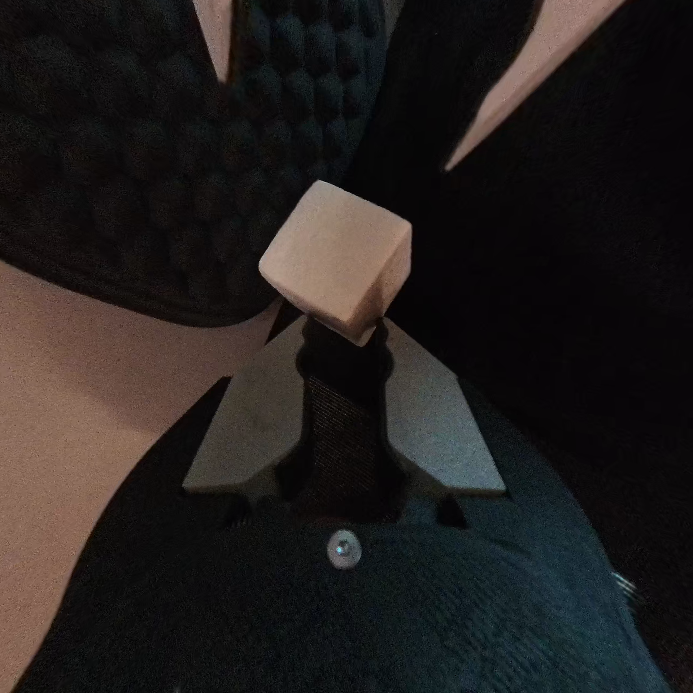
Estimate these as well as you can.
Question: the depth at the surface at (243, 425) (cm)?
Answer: Looks like 7.8 cm.

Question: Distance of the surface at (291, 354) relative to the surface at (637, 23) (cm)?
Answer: Roughly 17.9 cm in a straight line.

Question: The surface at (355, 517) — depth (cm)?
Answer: About 14.8 cm from the camera.

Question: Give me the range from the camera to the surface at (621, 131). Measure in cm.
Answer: It's about 11.3 cm away.

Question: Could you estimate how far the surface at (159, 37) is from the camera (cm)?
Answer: Roughly 9.0 cm from the viewpoint.

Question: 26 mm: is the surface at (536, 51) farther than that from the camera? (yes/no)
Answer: Yes.

